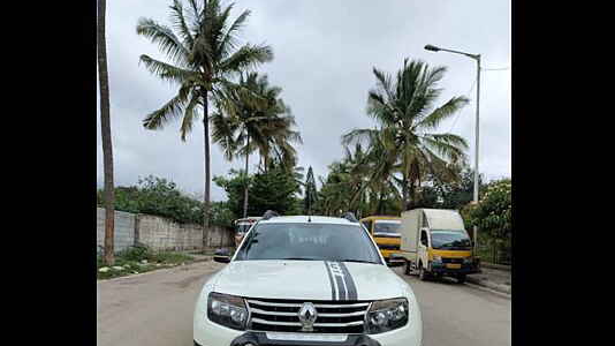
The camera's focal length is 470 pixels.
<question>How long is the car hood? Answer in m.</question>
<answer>1.61 m.</answer>
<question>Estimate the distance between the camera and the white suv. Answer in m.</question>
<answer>3.58 m.</answer>
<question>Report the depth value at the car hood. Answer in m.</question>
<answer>3.95 m.</answer>
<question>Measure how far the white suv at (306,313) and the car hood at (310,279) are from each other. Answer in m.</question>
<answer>0.43 m.</answer>
